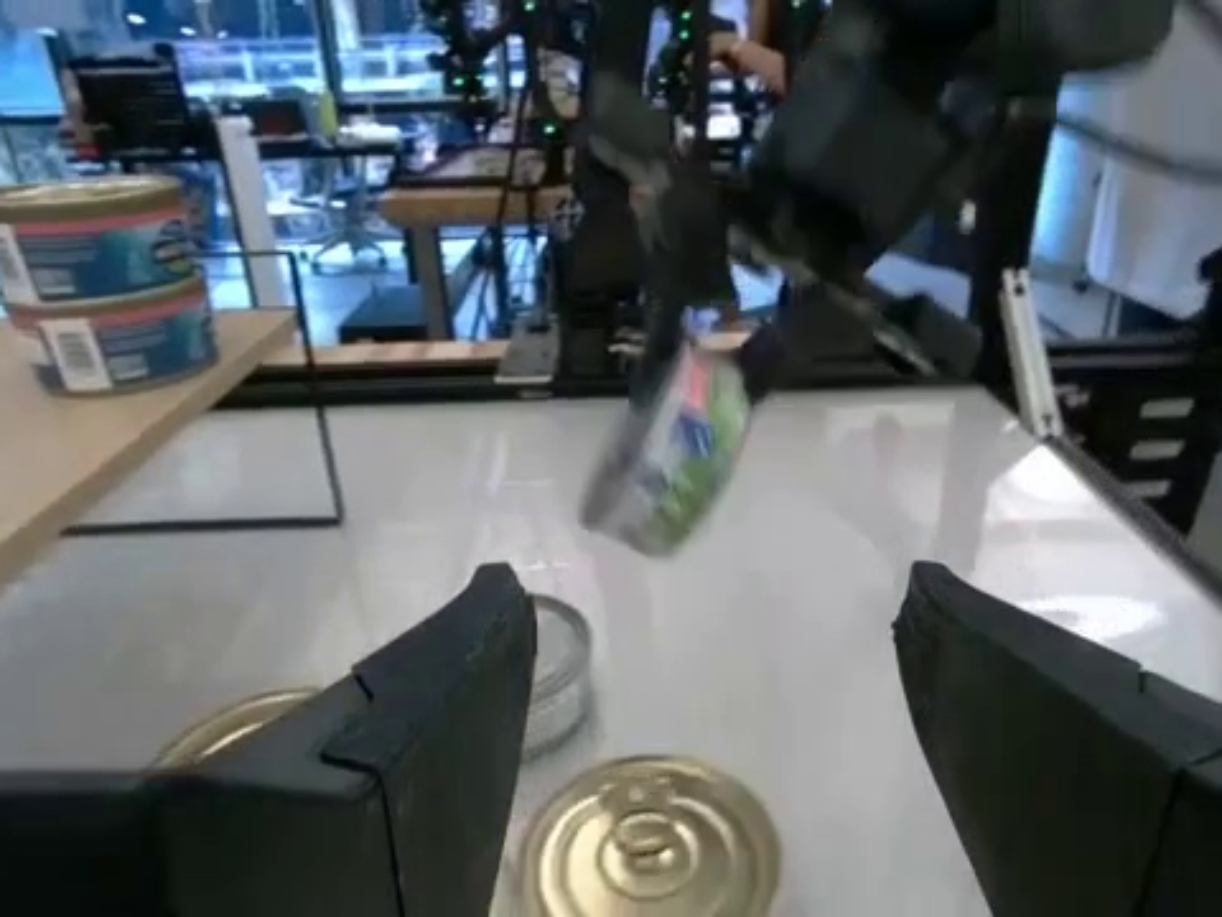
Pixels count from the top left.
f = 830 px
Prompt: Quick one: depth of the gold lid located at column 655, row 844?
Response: 275 mm

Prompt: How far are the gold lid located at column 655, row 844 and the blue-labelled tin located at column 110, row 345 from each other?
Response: 311 mm

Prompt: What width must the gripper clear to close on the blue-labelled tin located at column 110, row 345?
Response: 40 mm

